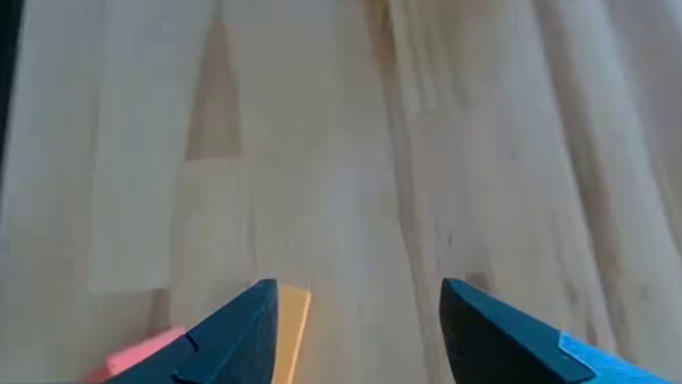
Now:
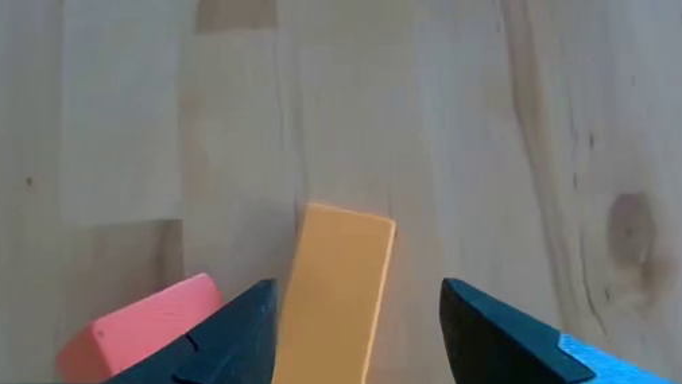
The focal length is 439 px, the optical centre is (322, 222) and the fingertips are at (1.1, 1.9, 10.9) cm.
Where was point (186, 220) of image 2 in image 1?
[172, 290]
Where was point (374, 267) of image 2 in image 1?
[294, 325]
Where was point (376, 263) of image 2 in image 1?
[296, 322]
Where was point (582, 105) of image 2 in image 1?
[444, 213]
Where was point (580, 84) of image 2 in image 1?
[443, 198]
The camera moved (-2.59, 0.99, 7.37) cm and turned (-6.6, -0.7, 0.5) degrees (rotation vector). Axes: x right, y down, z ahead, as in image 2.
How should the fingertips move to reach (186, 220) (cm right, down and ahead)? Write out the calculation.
Match in image 1: (172, 290)
Lens distortion: small
With the camera's turn undone = (172, 290) rotated by (6.6, 0.7, -0.5) degrees = (180, 240)
Disparity in y = 240 - 220 = 20 px
Pixels from centre = 240 - 222 = 18 px
Depth = (focal length * move down - pixels from centre * move ahead) / disparity = (439 * 0.99 - 18 * 7.37) / 20 = (434.61 - 132.66) / 20 = 301.95 / 20 = 15.1 cm
Right of the camera = (x - centre x) * depth / focal length = (186 - 322) * 15.1 / 439 = -4.7 cm
Down from the camera = (y - centre y) * depth / focal length = (220 - 222) * 15.1 / 439 = -0.1 cm
Offset = (right, down, depth) - fingertips = (-4.7, -0.1, 15.1) - (1.1, 1.9, 10.9) = (-5.8, -2.0, 4.2) cm
Between the fingers? no
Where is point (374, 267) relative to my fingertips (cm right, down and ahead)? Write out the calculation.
Match in image 1: (294, 325)
Lens distortion: small
With the camera's turn undone = (294, 325) rotated by (6.6, 0.7, -0.5) degrees = (301, 273)
Disparity in x = 301 - 374 = -73 px
Pixels from centre = 301 - 322 = -21 px
Depth = (focal length * move right - pixels from centre * move ahead) / disparity = (439 * (-2.59) - (-21) * 7.37) / (-73) = (-1137.01 - (-154.77)) / (-73) = -982.24 / (-73) = 13.5 cm
Right of the camera = (x - centre x) * depth / focal length = (374 - 322) * 13.5 / 439 = 1.6 cm
Down from the camera = (y - centre y) * depth / focal length = (267 - 222) * 13.5 / 439 = 1.4 cm
Offset = (right, down, depth) - fingertips = (1.6, 1.4, 13.5) - (1.1, 1.9, 10.9) = (0.5, -0.5, 2.6) cm
Between the fingers? no
